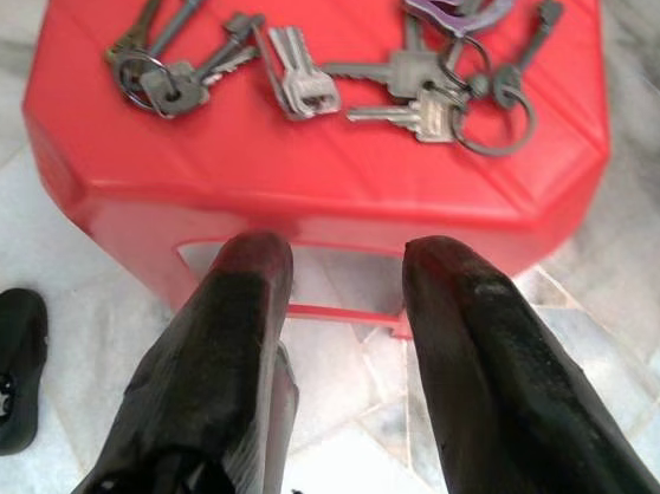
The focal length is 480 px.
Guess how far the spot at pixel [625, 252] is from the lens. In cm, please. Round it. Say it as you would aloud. sixty-eight centimetres
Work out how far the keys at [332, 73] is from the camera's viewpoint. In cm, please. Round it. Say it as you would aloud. twenty-one centimetres
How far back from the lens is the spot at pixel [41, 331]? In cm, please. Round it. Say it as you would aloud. sixty centimetres
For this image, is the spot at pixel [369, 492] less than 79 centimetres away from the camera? yes
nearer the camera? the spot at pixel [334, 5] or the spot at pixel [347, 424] the spot at pixel [334, 5]
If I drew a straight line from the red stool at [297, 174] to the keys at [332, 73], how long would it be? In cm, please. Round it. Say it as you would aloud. five centimetres
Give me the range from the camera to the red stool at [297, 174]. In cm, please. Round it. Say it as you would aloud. twenty-one centimetres
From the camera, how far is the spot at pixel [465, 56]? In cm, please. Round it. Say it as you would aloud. twenty-one centimetres
